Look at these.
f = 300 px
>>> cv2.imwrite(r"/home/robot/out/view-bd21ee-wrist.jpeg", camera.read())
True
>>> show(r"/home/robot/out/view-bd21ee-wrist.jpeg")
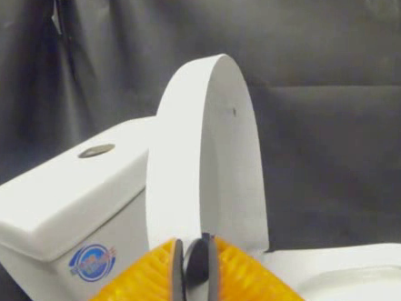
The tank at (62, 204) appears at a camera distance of 21 centimeters.
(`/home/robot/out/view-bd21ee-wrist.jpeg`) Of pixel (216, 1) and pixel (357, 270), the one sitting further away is pixel (216, 1).
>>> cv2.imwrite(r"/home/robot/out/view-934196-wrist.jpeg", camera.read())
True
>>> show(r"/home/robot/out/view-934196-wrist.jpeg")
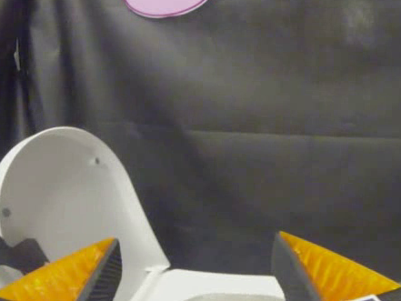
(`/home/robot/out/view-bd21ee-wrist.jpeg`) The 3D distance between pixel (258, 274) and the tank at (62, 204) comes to 16 centimeters.
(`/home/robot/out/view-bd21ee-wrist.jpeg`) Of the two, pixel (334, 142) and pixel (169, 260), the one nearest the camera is pixel (169, 260).
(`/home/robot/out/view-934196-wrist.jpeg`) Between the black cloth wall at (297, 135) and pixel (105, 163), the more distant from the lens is the black cloth wall at (297, 135).
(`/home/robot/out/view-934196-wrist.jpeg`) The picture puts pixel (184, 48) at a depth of 71 centimeters.
